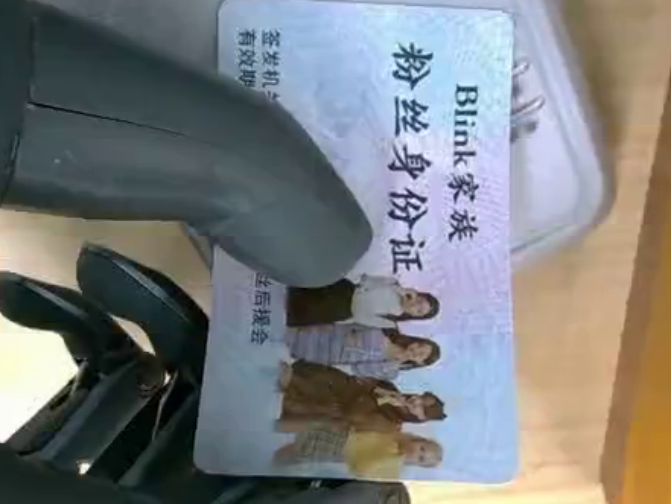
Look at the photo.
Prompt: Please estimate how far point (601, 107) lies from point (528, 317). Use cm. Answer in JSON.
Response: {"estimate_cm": 5.1}

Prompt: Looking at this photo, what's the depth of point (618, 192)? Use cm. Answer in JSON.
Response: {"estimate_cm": 15.1}

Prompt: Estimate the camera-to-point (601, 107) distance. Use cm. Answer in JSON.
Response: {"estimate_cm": 14.6}

